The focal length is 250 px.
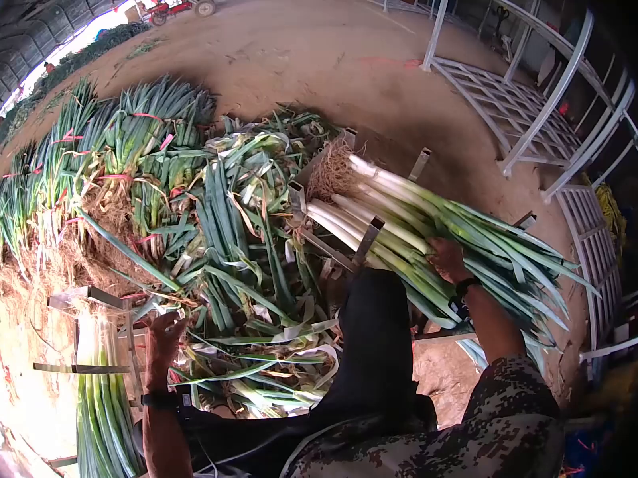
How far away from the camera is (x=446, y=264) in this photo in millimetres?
519

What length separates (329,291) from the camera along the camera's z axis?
81.0 cm

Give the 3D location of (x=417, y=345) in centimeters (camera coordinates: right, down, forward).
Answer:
(36.7, 38.7, 78.5)

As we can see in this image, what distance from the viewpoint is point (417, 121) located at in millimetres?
1388

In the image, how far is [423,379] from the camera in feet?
2.425

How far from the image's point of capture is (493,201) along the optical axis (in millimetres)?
1128

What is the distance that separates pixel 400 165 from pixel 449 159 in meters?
0.358

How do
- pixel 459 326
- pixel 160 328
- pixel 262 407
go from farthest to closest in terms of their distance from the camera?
pixel 262 407 > pixel 459 326 > pixel 160 328

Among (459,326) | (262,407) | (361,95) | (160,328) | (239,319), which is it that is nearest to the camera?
(160,328)

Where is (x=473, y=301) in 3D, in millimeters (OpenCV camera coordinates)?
(309, 122, 405)

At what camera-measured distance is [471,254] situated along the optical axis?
2.024 feet

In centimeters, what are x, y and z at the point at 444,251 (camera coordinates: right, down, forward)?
(30.5, 2.9, 53.7)

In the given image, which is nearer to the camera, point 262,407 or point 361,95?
point 262,407

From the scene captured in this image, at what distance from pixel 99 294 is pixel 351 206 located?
2.957 feet

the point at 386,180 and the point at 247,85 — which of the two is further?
the point at 247,85

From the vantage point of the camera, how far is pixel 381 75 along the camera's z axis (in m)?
1.573

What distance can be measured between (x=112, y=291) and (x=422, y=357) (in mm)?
1340

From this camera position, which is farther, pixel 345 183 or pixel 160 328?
pixel 345 183

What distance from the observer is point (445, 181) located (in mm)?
1129

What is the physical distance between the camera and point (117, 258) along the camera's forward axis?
30.71 inches

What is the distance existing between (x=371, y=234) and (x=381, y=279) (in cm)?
14.3

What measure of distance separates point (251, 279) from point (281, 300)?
13.7 centimetres

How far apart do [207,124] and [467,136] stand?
1.719 m
